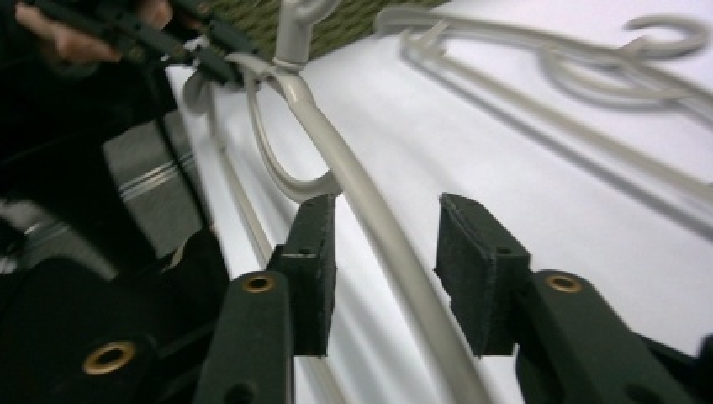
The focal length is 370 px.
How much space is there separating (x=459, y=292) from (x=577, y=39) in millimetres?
346

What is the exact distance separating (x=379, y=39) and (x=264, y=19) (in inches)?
4.87

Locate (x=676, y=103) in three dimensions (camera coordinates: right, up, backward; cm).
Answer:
(23.3, 7.1, -26.3)

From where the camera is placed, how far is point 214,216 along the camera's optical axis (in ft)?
0.939

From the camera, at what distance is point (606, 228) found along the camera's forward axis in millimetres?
218

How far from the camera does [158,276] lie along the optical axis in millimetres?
365

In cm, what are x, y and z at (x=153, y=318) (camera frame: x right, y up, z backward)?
(-16.5, -9.6, -29.6)

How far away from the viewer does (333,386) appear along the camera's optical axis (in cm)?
19.3

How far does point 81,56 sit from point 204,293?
0.676 ft

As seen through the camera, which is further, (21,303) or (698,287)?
(21,303)

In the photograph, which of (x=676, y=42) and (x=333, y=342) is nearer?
(x=333, y=342)

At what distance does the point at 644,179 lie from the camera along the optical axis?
232mm

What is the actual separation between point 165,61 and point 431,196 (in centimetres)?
19.5

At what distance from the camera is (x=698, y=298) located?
0.185 meters

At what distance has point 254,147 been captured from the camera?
0.329 meters

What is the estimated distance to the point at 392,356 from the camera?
19.7 cm

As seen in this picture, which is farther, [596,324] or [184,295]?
[184,295]

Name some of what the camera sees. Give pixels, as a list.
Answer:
- bar (337,159)
